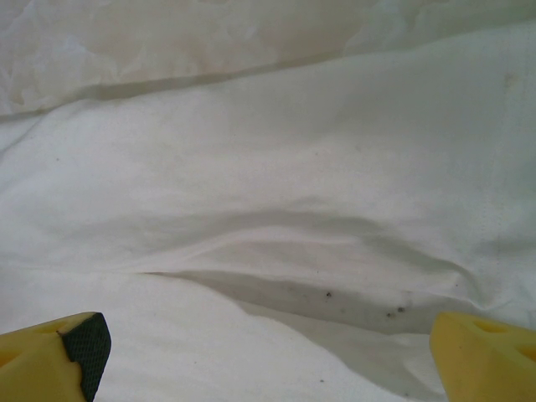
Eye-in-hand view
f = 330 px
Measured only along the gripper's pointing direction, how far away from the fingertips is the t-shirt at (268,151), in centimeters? Roughly 9.5 cm
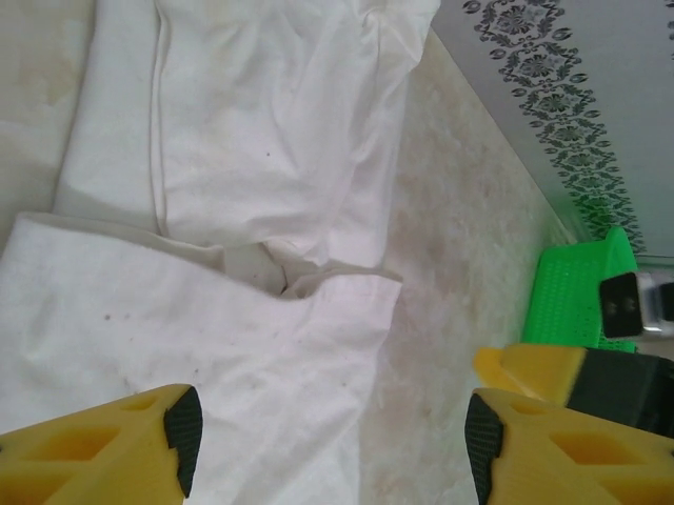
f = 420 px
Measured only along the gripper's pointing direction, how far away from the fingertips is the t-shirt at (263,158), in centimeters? Roughly 19.1 cm
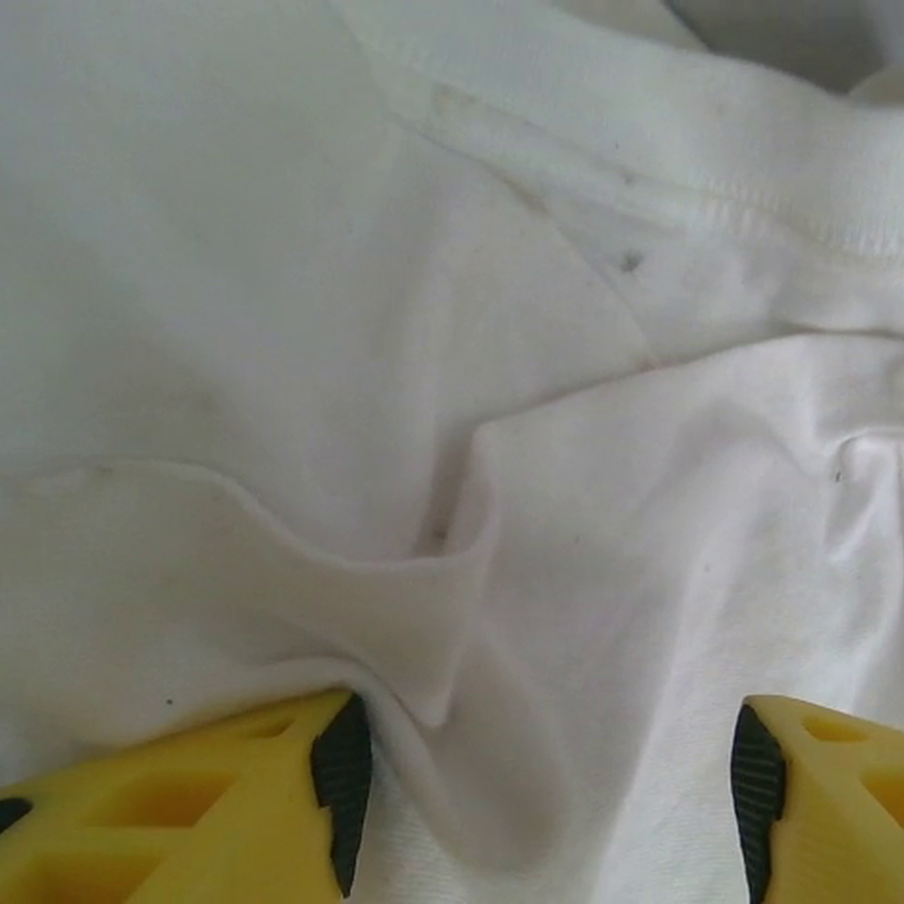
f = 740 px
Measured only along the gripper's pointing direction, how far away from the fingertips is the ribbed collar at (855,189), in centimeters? Roughly 5.2 cm
